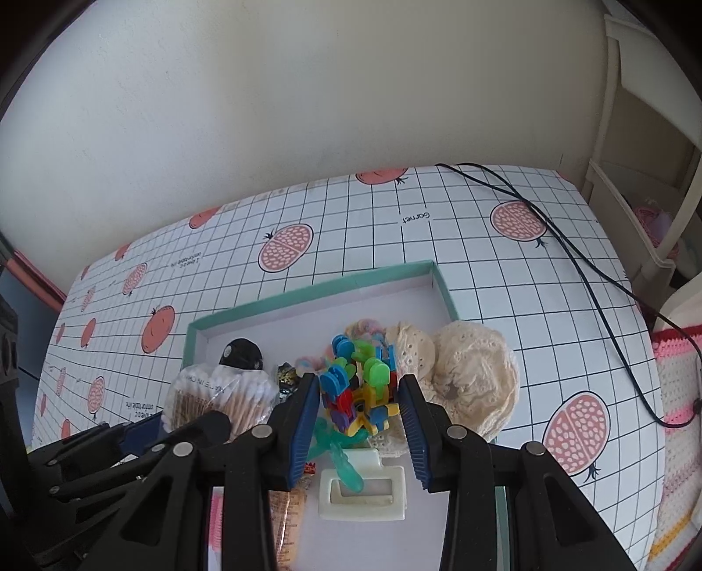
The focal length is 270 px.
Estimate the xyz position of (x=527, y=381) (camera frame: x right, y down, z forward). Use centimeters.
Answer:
(12.7, 5.3, 16.7)

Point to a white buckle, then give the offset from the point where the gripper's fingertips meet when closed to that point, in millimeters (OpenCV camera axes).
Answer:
(364, 488), offset (4, 66, 3)

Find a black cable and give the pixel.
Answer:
(566,243)

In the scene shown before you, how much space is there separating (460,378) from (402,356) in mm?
35

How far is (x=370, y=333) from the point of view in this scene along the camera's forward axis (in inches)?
6.70

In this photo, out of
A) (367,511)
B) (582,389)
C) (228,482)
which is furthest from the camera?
(582,389)

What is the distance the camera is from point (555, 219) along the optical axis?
0.755 ft

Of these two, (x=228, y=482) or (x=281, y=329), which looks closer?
(x=228, y=482)

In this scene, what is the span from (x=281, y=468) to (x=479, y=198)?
31.0cm

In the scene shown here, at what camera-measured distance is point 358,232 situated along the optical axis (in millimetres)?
275

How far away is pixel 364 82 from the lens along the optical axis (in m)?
0.258

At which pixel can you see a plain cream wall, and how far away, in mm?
(307,110), 297 mm

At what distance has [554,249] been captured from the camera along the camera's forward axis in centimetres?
21.4

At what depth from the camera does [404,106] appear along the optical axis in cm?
28.5

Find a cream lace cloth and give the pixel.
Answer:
(474, 378)

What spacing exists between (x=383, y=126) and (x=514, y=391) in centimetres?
36.3

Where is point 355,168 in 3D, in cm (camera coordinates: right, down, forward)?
(-0.1, -21.9, 37.8)

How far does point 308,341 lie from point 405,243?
5.09 inches

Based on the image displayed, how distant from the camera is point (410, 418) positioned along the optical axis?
0.096 metres

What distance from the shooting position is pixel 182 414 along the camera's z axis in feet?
0.409

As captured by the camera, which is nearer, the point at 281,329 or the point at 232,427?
the point at 232,427
